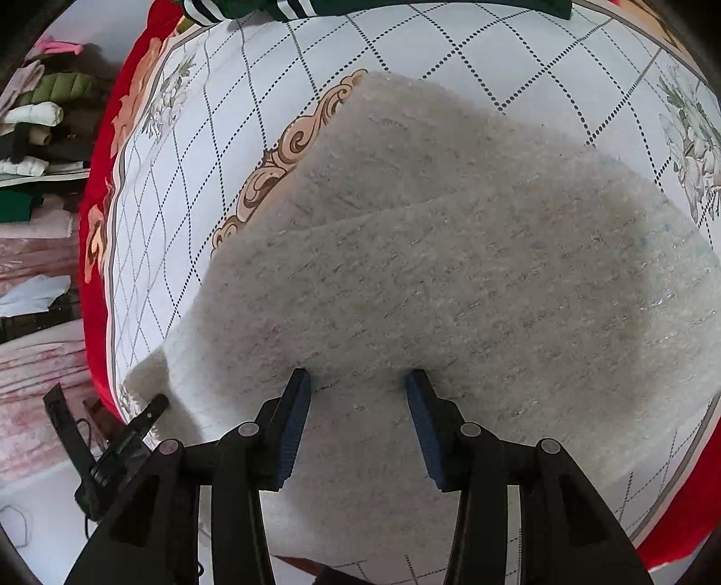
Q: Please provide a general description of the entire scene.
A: A black two-fingered gripper is positioned above a piece of grey knitted fabric resting on a white patterned cloth with a red border. Assorted fabric items are stacked on a shelf at the left, and part of another dark device is visible at the lower left. A dark green item with white stripes lies at the top edge.
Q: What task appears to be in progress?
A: The gripper appears to be handling or folding a garment.
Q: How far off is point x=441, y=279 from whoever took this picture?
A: About 3.7 in.
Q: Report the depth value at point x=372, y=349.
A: About 4.3 in.
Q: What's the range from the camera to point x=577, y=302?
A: About 3.1 in.
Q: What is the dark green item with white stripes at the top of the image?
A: A piece of striped fabric, possibly clothing.
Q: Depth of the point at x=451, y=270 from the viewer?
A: About 3.6 in.
